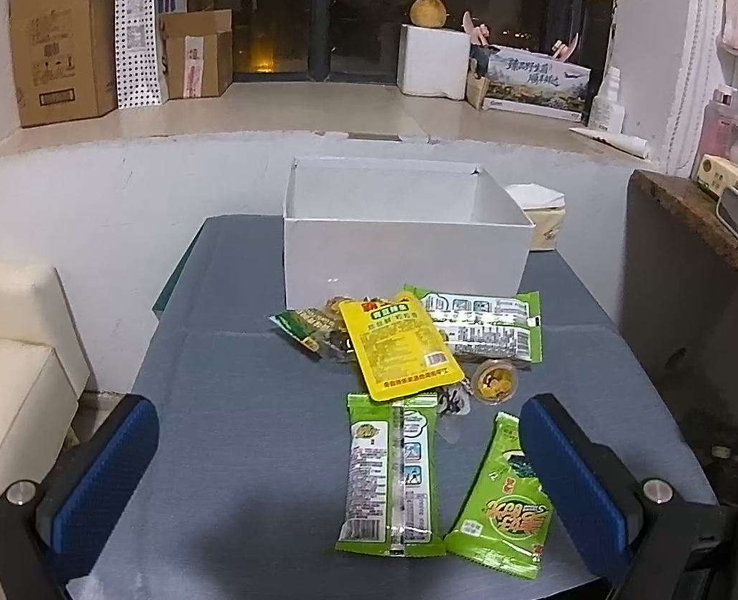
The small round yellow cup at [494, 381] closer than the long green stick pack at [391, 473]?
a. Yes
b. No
b.
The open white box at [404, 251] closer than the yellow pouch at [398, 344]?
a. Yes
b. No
b.
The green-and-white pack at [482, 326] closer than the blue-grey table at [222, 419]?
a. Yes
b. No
b.
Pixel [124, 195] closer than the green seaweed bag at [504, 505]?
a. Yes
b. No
b.
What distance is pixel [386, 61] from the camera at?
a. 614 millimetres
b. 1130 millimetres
b.
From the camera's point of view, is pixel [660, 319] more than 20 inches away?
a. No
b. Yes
b.
